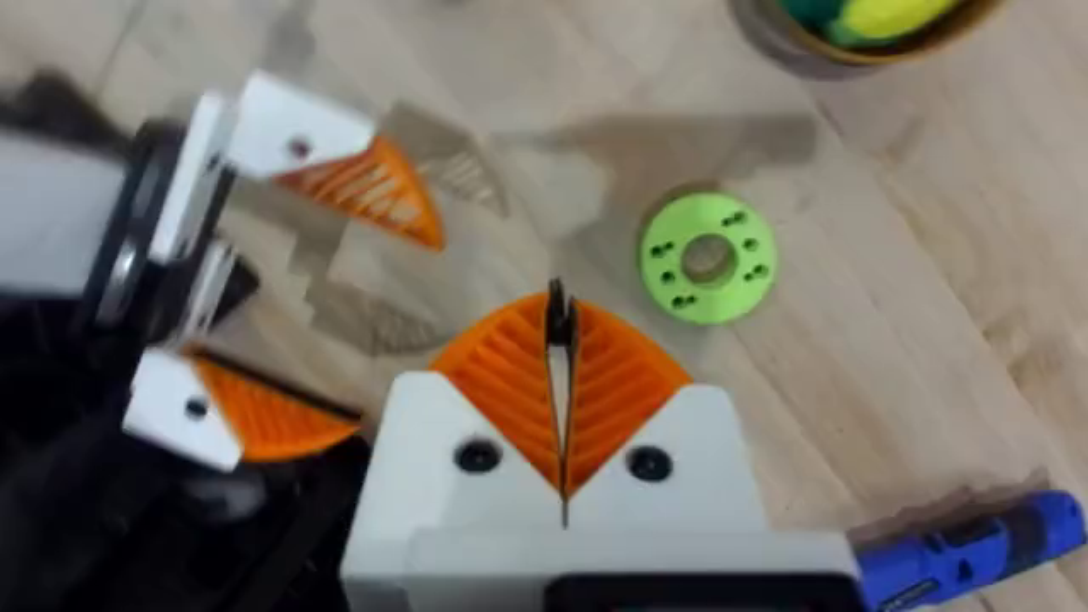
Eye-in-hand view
Tell me the width of the green disc in the real world.
0.089 metres
From where this photo was taken, how far away is the green disc?
0.422 metres
